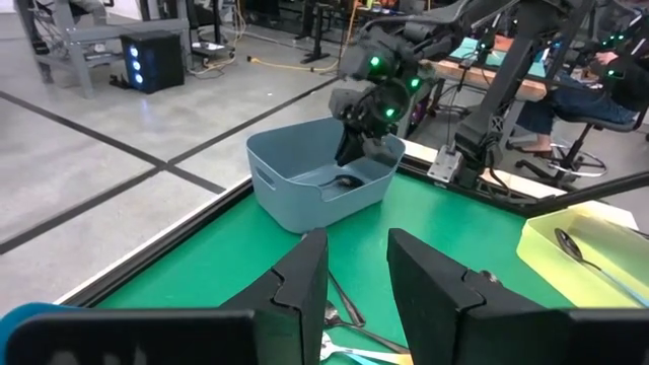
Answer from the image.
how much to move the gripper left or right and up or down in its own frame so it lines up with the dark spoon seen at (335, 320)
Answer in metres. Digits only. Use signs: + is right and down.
[-0.002, 0.251]
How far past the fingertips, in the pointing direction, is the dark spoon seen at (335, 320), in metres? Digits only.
0.239
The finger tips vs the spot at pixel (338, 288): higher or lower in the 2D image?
higher
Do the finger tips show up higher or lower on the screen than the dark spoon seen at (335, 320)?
higher
